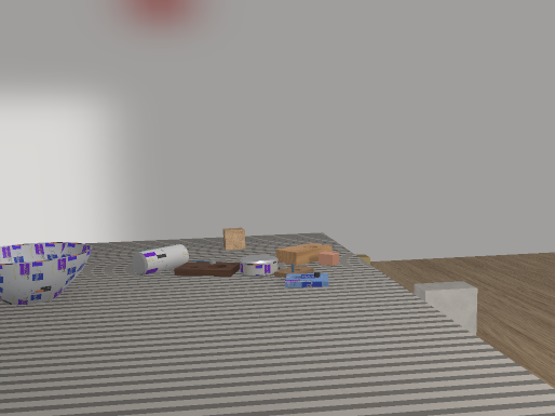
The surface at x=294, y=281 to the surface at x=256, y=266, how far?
roughly 12.6 centimetres
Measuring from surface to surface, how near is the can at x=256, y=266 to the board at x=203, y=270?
roughly 1.3 centimetres
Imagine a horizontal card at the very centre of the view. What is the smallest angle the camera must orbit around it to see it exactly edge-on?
roughly 5°
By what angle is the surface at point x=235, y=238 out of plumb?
roughly 0°
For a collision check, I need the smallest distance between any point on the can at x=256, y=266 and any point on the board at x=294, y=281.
roughly 4.7 centimetres
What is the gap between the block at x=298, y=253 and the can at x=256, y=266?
roughly 7.4 centimetres
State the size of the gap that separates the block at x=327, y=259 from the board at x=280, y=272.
roughly 7.1 centimetres
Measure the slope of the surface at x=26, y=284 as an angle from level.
roughly 51°
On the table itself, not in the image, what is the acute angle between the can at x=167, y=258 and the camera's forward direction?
roughly 38°
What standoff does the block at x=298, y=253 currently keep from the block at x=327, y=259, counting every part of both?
roughly 2.8 centimetres
